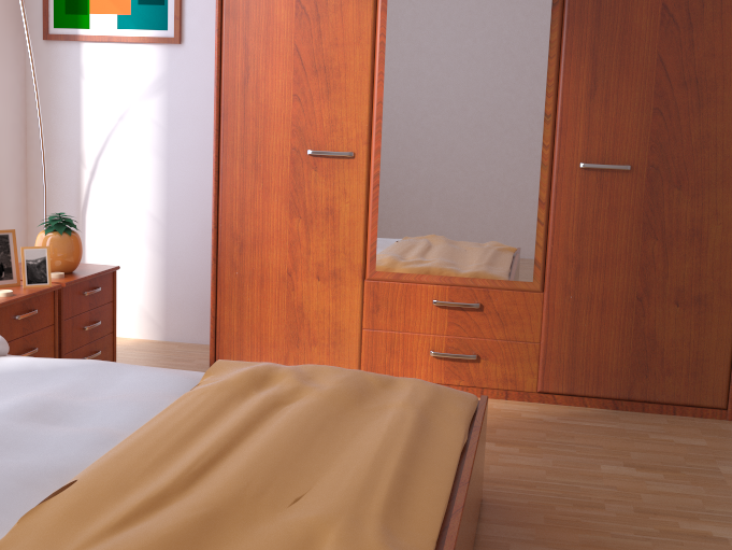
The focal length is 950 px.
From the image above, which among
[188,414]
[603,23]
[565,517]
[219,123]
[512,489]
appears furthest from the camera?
[219,123]

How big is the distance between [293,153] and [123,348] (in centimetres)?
125

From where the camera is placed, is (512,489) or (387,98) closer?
(512,489)

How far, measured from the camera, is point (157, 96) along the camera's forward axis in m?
4.21

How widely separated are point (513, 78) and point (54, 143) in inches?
84.2

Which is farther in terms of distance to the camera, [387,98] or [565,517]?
[387,98]

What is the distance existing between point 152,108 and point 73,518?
2866 mm

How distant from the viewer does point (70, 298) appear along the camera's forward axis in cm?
342

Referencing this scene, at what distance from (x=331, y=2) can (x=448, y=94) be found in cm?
56

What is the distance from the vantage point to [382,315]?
3.70m

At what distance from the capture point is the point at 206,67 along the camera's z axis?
4.15m

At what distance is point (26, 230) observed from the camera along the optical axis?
14.5 ft

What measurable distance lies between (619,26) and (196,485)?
2363mm

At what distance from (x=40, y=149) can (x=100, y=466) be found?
2.83 meters

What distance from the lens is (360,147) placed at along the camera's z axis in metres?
3.61

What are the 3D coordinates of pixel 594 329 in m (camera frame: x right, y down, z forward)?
(0.85, 0.20, 3.55)

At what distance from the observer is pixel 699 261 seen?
344 cm

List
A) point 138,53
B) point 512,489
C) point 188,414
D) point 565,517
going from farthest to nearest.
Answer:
point 138,53
point 512,489
point 565,517
point 188,414

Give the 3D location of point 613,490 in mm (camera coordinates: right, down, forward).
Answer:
(719, 624, 2773)

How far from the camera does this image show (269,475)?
6.12 feet

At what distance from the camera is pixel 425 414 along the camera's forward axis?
233cm

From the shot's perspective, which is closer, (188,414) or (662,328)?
(188,414)

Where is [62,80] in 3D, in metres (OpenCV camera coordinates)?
(-1.36, -0.87, 4.28)
